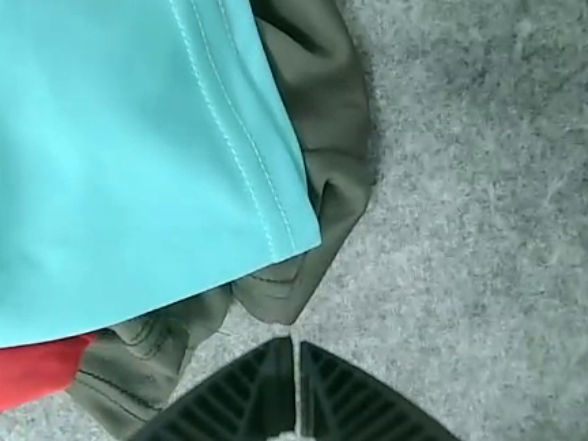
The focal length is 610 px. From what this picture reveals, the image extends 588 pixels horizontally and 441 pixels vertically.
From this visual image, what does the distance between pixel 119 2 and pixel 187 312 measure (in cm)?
9.6

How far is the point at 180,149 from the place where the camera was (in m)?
0.176

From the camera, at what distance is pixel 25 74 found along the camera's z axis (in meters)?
0.162

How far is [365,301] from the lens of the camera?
0.771 feet

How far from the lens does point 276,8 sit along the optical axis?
208 mm

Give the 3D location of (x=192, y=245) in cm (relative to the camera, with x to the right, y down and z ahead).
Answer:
(-2.9, 0.7, 17.9)

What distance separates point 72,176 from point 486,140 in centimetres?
14.0

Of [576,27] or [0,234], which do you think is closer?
[0,234]

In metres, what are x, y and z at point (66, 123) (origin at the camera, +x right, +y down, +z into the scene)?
(-0.059, -0.025, 0.165)

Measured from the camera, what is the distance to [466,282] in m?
0.230

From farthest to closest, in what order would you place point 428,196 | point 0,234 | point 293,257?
1. point 428,196
2. point 293,257
3. point 0,234

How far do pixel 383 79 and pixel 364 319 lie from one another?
0.296ft

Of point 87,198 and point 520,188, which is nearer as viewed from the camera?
point 87,198

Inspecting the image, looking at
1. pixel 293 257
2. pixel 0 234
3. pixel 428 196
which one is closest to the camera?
pixel 0 234

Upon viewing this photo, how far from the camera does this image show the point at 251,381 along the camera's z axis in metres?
0.110

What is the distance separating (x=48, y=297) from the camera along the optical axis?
168mm

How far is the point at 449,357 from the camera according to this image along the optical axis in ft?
0.773

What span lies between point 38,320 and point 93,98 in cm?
6.1

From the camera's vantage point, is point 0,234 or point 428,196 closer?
point 0,234

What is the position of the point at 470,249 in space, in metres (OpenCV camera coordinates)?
(0.066, 0.011, 0.228)

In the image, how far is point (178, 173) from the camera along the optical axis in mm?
176

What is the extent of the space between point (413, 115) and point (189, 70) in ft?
0.274

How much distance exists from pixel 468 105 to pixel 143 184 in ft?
0.387
